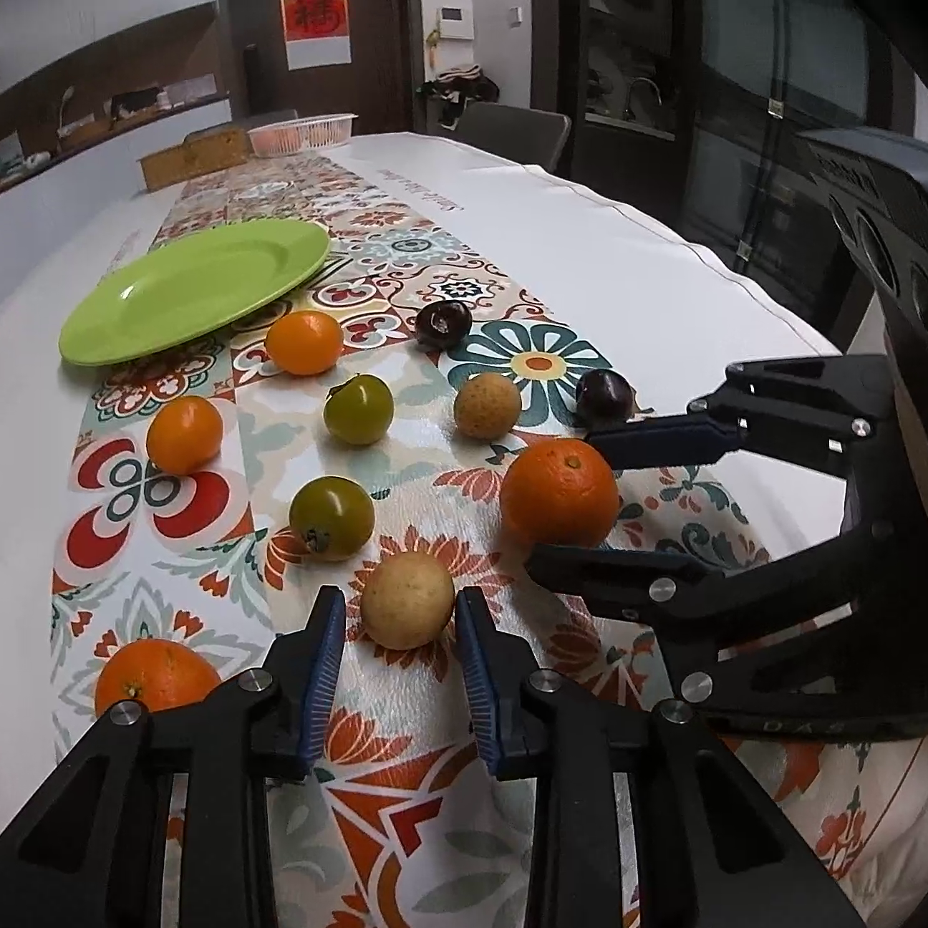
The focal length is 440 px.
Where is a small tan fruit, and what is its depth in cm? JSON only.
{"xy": [485, 409], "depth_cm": 16.6}
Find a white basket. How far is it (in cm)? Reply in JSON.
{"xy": [291, 137], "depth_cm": 72.5}
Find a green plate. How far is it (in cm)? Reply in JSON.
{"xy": [208, 279], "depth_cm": 29.5}
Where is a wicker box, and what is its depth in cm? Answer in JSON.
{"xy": [219, 150], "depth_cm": 71.7}
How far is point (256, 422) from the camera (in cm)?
19.3
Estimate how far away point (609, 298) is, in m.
0.262
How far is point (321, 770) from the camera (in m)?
0.105
